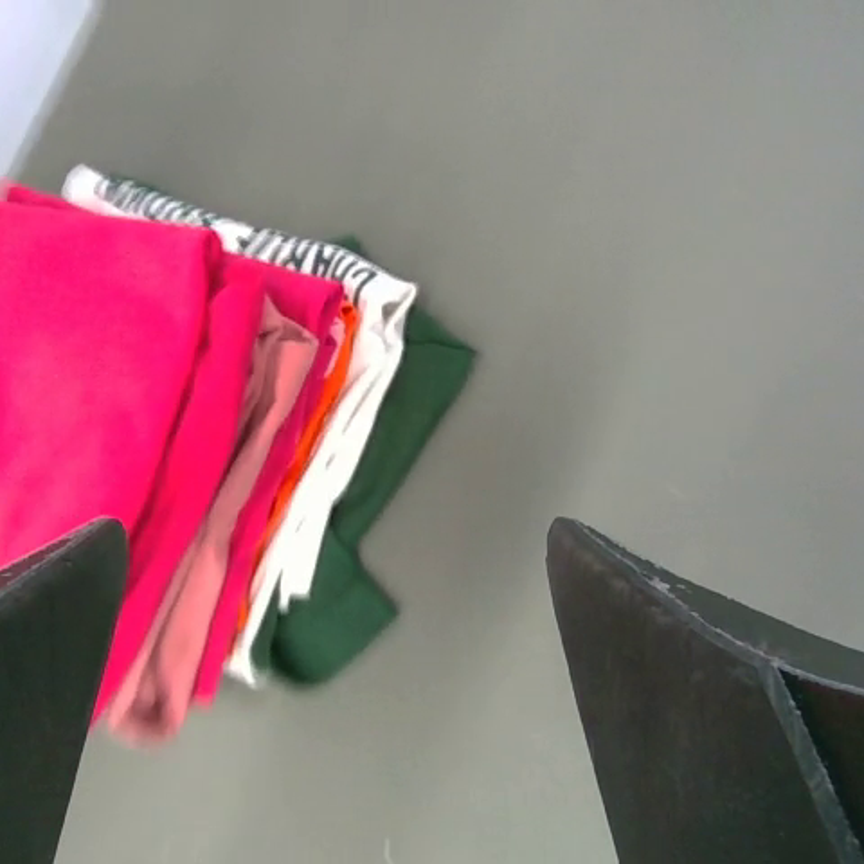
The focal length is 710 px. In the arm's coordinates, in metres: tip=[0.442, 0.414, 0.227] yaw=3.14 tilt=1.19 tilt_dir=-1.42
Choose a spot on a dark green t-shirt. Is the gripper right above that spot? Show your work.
Dark green t-shirt: pixel (330, 614)
Spot straight below the gripper: (492, 599)
Error right in the picture: about -0.080 m
Error up in the picture: about -0.006 m
Picture right, in the arm's axes = (cos(yaw), sin(yaw)) = (cos(3.14), sin(3.14)) = (-1.000, 0.002)
Picture up, in the arm's axes = (-sin(yaw), cos(yaw)) = (-0.002, -1.000)
Move = error right * picture right + error up * picture up = -0.080 * (-1.000, 0.002) + (-0.006) * (-0.002, -1.000) = (0.080, 0.006) m
New position = tip + move = (0.442, 0.414) + (0.080, 0.006) = (0.522, 0.420) m
Distance to move = sqrt(0.080^2 + 0.006^2) = 0.080 m
Lined up (within 0.02 m)? 0.080 >= 0.02, so no
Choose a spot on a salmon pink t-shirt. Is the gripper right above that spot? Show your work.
Salmon pink t-shirt: pixel (202, 614)
Spot straight below the gripper: (492, 599)
Error right in the picture: about -0.116 m
Error up in the picture: about -0.009 m
Picture right, in the arm's axes = (cos(yaw), sin(yaw)) = (cos(3.14), sin(3.14)) = (-1.000, 0.002)
Picture up, in the arm's axes = (-sin(yaw), cos(yaw)) = (-0.002, -1.000)
Move = error right * picture right + error up * picture up = -0.116 * (-1.000, 0.002) + (-0.009) * (-0.002, -1.000) = (0.116, 0.009) m
New position = tip + move = (0.442, 0.414) + (0.116, 0.009) = (0.558, 0.423) m
Distance to move = sqrt(0.116^2 + 0.009^2) = 0.116 m
Lined up (within 0.02 m)? 0.116 >= 0.02, so no
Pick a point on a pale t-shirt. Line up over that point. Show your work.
Pale t-shirt: pixel (357, 351)
Spot straight below the gripper: (492, 599)
Error right in the picture: about -0.055 m
Error up in the picture: about 0.120 m
Picture right, in the arm's axes = (cos(yaw), sin(yaw)) = (cos(3.14), sin(3.14)) = (-1.000, 0.002)
Picture up, in the arm's axes = (-sin(yaw), cos(yaw)) = (-0.002, -1.000)
Move = error right * picture right + error up * picture up = -0.055 * (-1.000, 0.002) + 0.120 * (-0.002, -1.000) = (0.055, -0.120) m
New position = tip + move = (0.442, 0.414) + (0.055, -0.120) = (0.497, 0.294) m
Distance to move = sqrt(0.055^2 + (-0.120)^2) = 0.132 m
Lined up before moving (within 0.02 m)? 0.132 >= 0.02, so no
